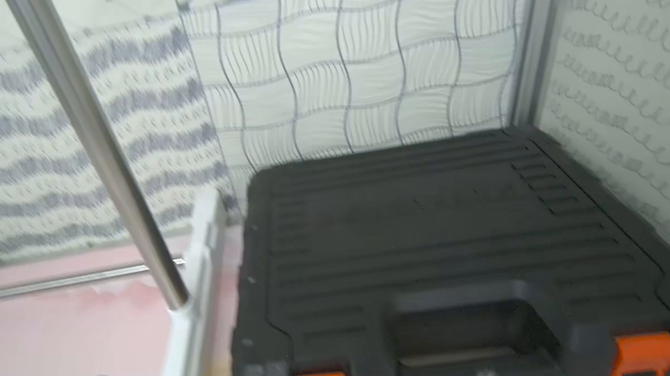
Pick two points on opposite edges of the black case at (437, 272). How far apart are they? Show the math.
Actual size ≈ 35.3 cm
Opposite edges: (239, 294), (669, 247)
Size in the image = √((669 - 239)² + (294 - 247)²) = 433 px
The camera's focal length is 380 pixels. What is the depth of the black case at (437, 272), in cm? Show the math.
Distance from the camera = focal length · actual size / size in the image = 380 · 35.3 / 433 = 31.0 cm
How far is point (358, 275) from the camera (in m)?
0.331
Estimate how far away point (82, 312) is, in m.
0.453
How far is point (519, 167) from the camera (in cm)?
40.4
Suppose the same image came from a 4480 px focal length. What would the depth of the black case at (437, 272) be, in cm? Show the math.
Distance from the camera = focal length · actual size / size in the image = 4480 · 35.3 / 433 = 365.2 cm
